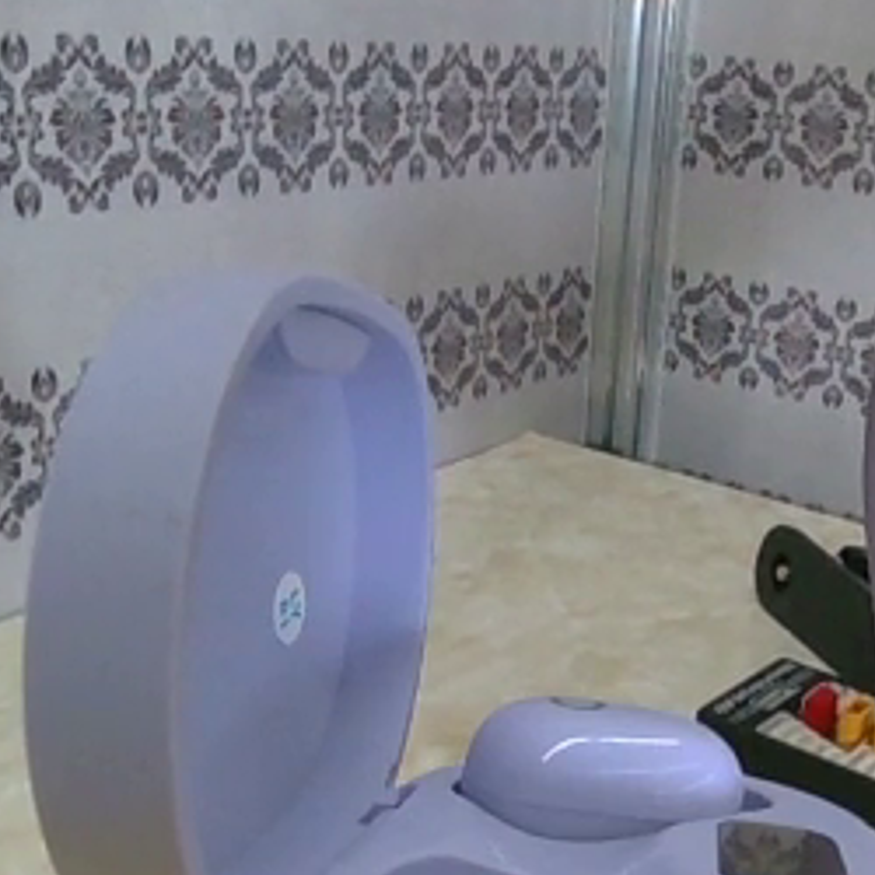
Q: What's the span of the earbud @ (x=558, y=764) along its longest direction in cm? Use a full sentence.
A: Lengthwise, the earbud @ (x=558, y=764) comes in at around 2.0 cm.
